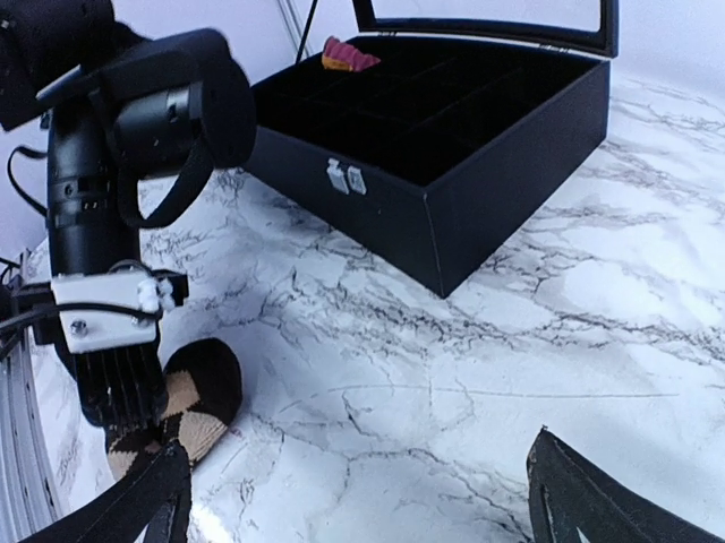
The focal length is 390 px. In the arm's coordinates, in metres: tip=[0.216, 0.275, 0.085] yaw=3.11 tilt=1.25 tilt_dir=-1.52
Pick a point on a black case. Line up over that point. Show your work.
Black case: at (426, 153)
Spot straight below the gripper: (400, 512)
Gap right in the picture: about 0.044 m
Gap up in the picture: about 0.215 m
Picture right, in the arm's axes = (cos(yaw), sin(yaw)) = (cos(3.11), sin(3.11)) = (-1.000, 0.032)
Picture up, in the arm's axes = (-sin(yaw), cos(yaw)) = (-0.032, -1.000)
Move = gap right * picture right + gap up * picture up = 0.044 * (-1.000, 0.032) + 0.215 * (-0.032, -1.000) = (-0.051, -0.214) m
New position = tip + move = (0.216, 0.275) + (-0.051, -0.214) = (0.165, 0.061) m
Distance to move = sqrt((-0.051)^2 + (-0.214)^2) = 0.220 m
Lined up before moving (within 0.02 m)? 0.220 >= 0.02, so no
